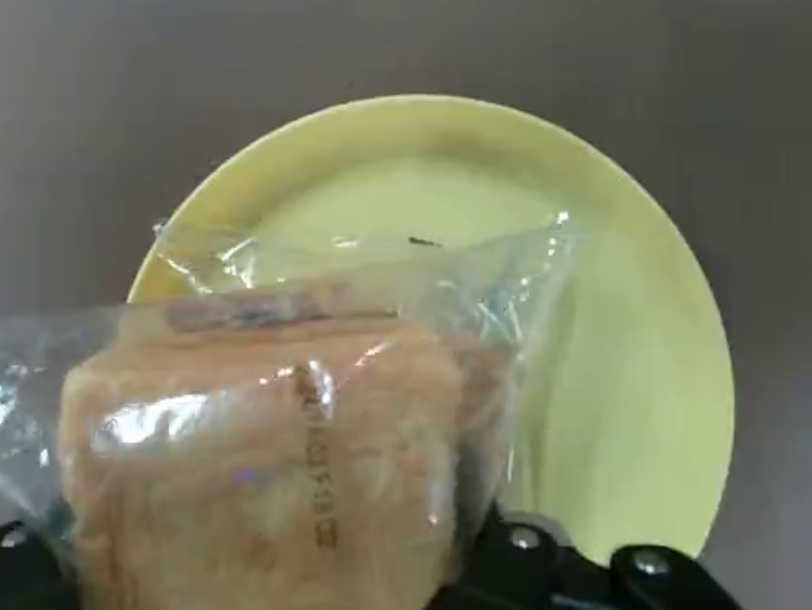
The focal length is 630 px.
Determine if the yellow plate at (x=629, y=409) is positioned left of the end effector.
no
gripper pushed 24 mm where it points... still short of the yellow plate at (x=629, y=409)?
yes
